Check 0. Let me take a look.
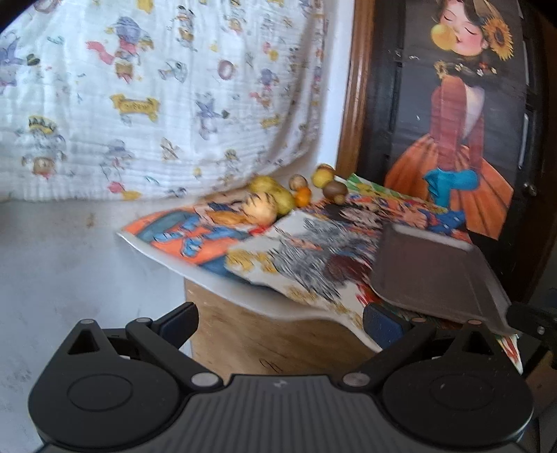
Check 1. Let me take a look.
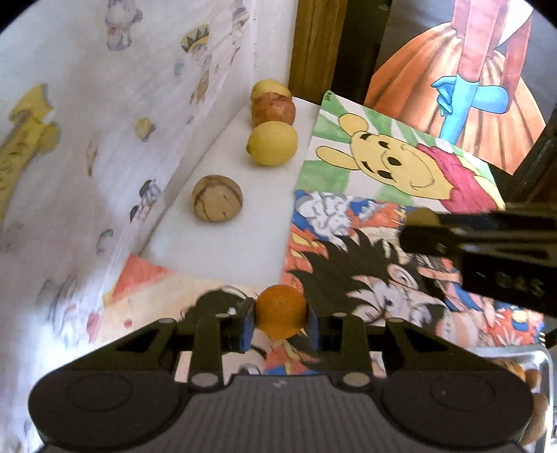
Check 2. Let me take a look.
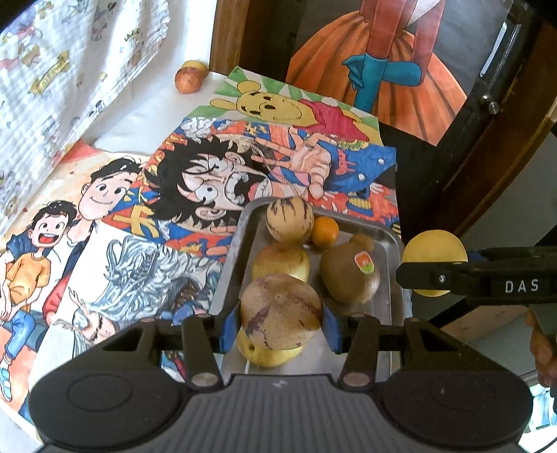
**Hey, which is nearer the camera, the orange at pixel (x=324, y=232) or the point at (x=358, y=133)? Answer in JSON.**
{"answer": "orange at pixel (x=324, y=232)"}

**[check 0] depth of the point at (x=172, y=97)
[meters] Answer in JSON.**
{"answer_m": 0.281}

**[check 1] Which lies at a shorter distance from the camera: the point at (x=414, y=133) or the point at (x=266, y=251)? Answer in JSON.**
{"answer": "point at (x=266, y=251)"}

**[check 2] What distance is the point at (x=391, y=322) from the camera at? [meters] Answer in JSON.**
{"answer_m": 0.251}

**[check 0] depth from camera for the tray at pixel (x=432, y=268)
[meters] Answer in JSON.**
{"answer_m": 0.329}

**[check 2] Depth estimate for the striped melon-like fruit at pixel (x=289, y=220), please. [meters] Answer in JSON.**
{"answer_m": 0.256}

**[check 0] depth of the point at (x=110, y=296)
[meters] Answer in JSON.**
{"answer_m": 0.315}

